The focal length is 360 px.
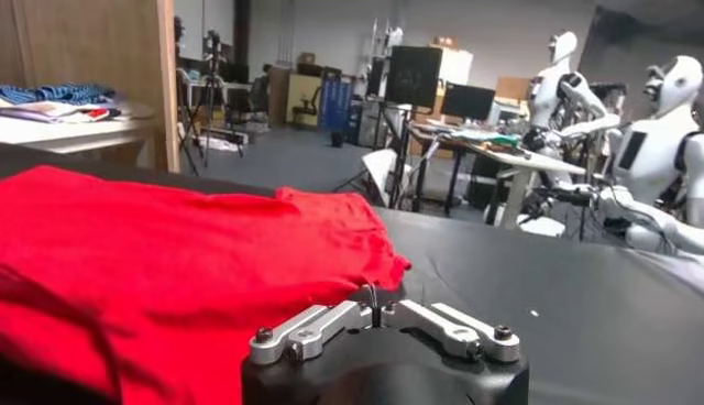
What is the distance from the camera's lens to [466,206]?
11.865 ft

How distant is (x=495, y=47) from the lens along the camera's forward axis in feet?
22.826

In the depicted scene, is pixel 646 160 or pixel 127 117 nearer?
pixel 127 117

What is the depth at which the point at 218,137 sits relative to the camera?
4980mm

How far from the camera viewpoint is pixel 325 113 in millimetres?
7388

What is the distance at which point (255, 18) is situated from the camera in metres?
7.014

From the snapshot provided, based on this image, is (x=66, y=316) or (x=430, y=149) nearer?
(x=66, y=316)

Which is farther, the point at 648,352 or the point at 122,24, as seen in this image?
the point at 122,24

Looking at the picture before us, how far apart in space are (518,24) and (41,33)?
7.595m

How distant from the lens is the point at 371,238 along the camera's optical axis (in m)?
0.431

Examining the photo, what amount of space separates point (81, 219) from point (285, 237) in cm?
21.2

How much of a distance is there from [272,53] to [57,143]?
7086mm

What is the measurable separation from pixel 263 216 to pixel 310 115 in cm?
725.7

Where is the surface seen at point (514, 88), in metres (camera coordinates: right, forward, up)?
(2.761, 6.212, 2.078)

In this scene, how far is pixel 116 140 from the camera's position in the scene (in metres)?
1.006

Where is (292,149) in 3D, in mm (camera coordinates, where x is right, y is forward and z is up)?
(-891, 5217, 864)

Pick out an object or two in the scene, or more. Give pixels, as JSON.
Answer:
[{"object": "bunched shirt", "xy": [165, 253]}]

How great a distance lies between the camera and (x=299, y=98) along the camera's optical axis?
7.332m
